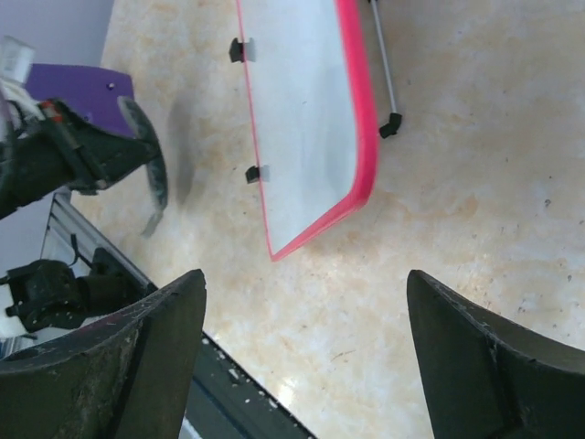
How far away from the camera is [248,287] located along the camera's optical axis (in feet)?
1.551

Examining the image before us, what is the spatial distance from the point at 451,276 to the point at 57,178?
0.385 m

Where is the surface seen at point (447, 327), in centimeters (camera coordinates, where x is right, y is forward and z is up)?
(4.1, 10.1, -2.9)

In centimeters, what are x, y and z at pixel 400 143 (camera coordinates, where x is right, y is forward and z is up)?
(9.9, 35.5, 6.9)

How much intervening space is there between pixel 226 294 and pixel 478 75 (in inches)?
14.31

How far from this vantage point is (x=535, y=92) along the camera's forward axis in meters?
0.286

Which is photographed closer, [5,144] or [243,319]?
[5,144]

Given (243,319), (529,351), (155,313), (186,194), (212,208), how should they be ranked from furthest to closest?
(186,194)
(212,208)
(243,319)
(155,313)
(529,351)

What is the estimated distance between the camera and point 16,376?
5.5 cm

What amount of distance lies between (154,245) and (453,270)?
1.429 feet

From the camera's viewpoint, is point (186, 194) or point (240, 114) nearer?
point (240, 114)

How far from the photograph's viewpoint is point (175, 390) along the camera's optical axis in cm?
11.5

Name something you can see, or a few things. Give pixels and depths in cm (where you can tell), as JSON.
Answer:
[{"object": "board", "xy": [305, 119]}, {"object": "thin metal leg", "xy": [388, 77], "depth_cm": 36.2}]

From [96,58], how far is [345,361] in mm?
710

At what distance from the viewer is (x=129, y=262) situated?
638mm

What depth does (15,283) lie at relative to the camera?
0.512m

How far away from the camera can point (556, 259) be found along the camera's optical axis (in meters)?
0.275

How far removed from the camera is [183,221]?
55.3 cm
